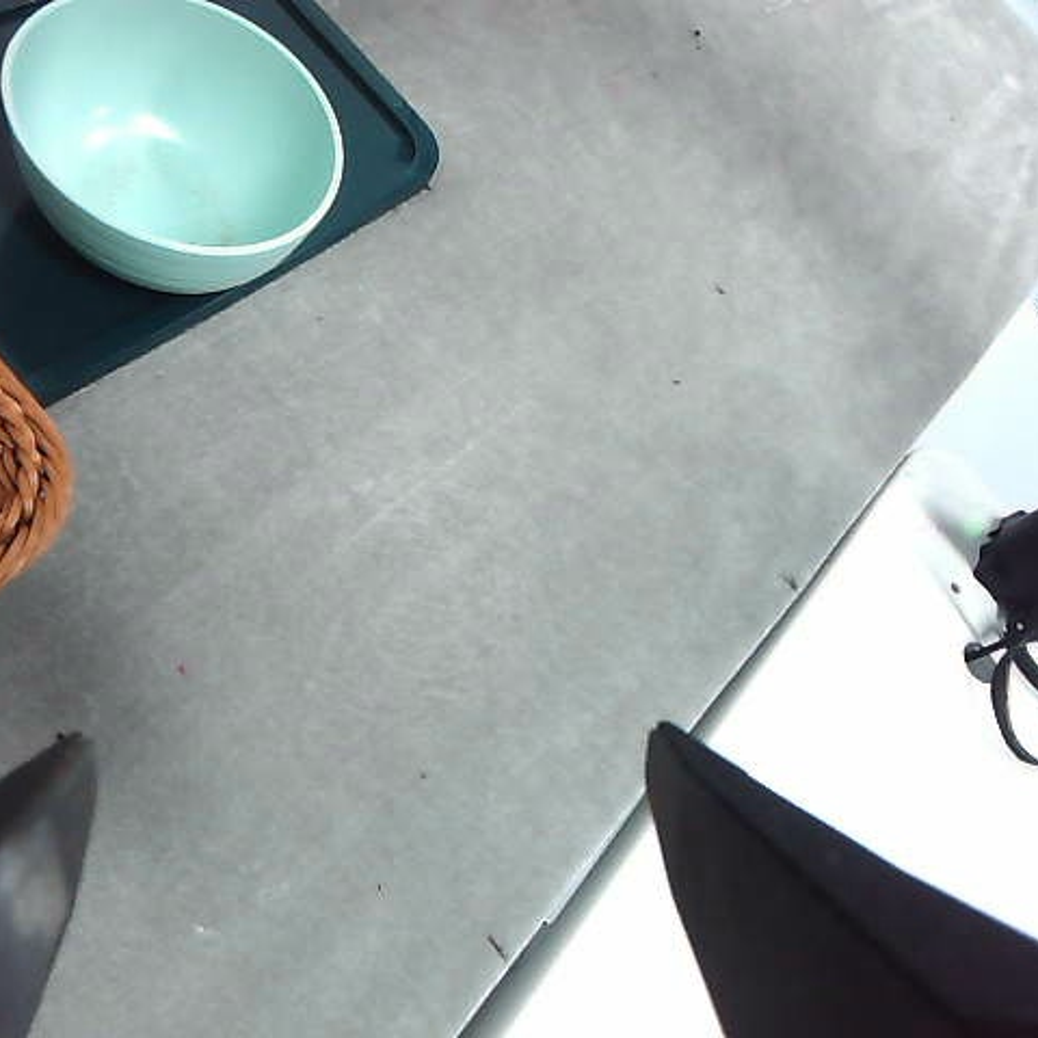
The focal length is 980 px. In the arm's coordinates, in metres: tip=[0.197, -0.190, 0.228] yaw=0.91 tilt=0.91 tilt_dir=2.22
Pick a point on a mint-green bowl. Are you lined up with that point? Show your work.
Mint-green bowl: at (178, 145)
Spot straight below the gripper: (168, 942)
Error right in the picture ≈ -0.029 m
Error up in the picture ≈ 0.302 m
Picture right, in the arm's axes = (cos(yaw), sin(yaw)) = (cos(0.91), sin(0.91)) = (0.614, 0.790)
Picture up, in the arm's axes = (-sin(yaw), cos(yaw)) = (-0.790, 0.614)
Move = error right × picture right + error up × picture up = -0.029 × (0.614, 0.790) + 0.302 × (-0.790, 0.614) = (-0.256, 0.163) m
New position = tip + move = (0.197, -0.190) + (-0.256, 0.163) = (-0.059, -0.027) m
Length of the move = √((-0.256)² + 0.163²) = 0.303 m
Lined up (within 0.02 m)? 0.303 ≥ 0.02, so no
